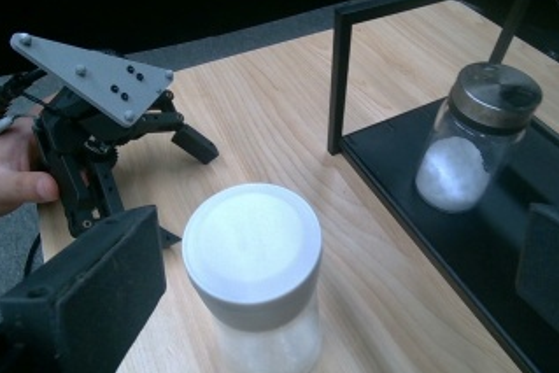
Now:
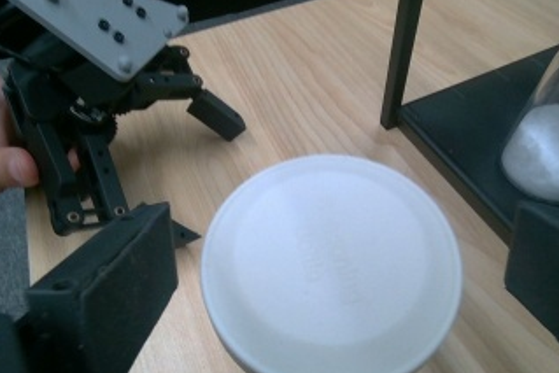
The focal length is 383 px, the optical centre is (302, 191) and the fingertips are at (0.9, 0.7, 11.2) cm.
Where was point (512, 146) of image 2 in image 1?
[420, 169]
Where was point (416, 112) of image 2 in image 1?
[353, 142]
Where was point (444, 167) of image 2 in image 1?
[373, 185]
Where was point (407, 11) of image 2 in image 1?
[338, 63]
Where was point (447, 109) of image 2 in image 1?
[378, 139]
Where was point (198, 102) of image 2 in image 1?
[180, 134]
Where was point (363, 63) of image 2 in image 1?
[317, 100]
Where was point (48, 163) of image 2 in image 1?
[68, 184]
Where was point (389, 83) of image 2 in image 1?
[331, 119]
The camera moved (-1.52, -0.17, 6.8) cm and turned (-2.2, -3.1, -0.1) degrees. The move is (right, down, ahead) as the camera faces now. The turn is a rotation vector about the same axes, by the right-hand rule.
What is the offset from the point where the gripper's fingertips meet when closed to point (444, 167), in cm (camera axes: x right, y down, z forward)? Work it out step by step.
Match in image 1: (373, 185)
Lens distortion: small
Without the rotation = (373, 185) rotated by (2.2, 3.1, 0.1) degrees = (395, 170)
Parallax in x = 395 - 444 = -49 px
Pixels from centre = 395 - 302 = 93 px
Depth = (focal length * move right - pixels from centre * move ahead) / parallax = (383 * (-1.52) - 93 * 6.8) / (-49) = (-582.16 - 632.4) / (-49) = -1214.56 / (-49) = 24.8 cm
Right of the camera = (x - centre x) * depth / focal length = (444 - 302) * 24.8 / 383 = 9.2 cm
Down from the camera = (y - centre y) * depth / focal length = (167 - 191) * 24.8 / 383 = -1.6 cm
From the fingertips = (right, down, depth) - fingertips = (9.2, -1.6, 24.8) - (0.9, 0.7, 11.2) = (8.3, -2.3, 13.6) cm
Would the fingertips close on that exact spot? no
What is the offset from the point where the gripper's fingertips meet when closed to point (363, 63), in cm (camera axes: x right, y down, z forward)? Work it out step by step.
Match in image 1: (317, 100)
Lens distortion: small
Without the rotation = (317, 100) rotated by (2.2, 3.1, 0.1) degrees = (338, 84)
Parallax in x = 338 - 363 = -25 px
Pixels from centre = 338 - 302 = 36 px
Depth = (focal length * move right - pixels from centre * move ahead) / parallax = (383 * (-1.52) - 36 * 6.8) / (-25) = (-582.16 - 244.8) / (-25) = -826.96 / (-25) = 33.1 cm
Right of the camera = (x - centre x) * depth / focal length = (363 - 302) * 33.1 / 383 = 5.3 cm
Down from the camera = (y - centre y) * depth / focal length = (63 - 191) * 33.1 / 383 = -11.1 cm
From the fingertips = (right, down, depth) - fingertips = (5.3, -11.1, 33.1) - (0.9, 0.7, 11.2) = (4.4, -11.8, 21.9) cm
Would the fingertips close on that exact spot? no
